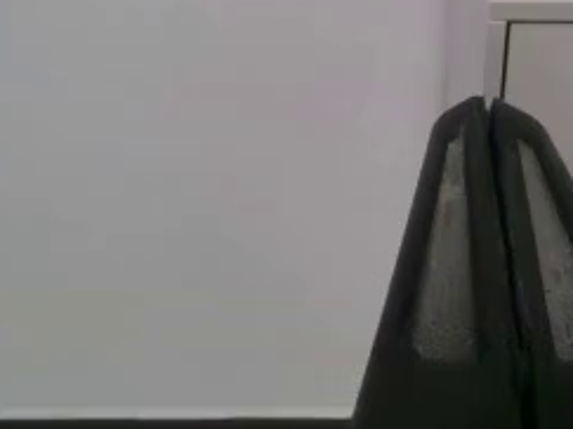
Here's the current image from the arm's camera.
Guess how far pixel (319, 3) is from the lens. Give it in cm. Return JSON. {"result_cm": 57.7}
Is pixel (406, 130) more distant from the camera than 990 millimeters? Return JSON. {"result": false}
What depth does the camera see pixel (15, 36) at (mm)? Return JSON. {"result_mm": 621}
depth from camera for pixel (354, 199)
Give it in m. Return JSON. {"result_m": 0.681}
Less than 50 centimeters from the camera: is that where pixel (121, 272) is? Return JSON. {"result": false}
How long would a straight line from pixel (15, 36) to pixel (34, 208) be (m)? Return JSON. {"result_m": 0.167}
